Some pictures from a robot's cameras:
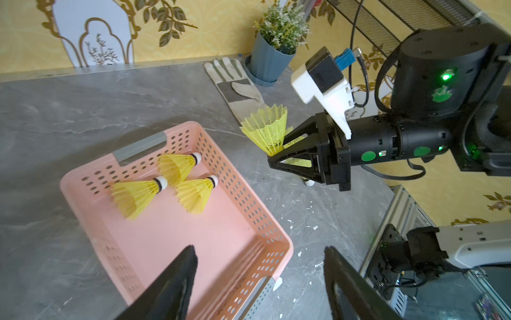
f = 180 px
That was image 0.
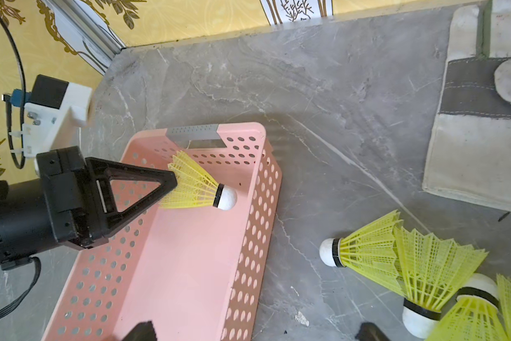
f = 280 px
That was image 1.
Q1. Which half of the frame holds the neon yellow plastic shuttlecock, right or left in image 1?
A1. right

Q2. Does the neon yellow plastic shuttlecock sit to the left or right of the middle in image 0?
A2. left

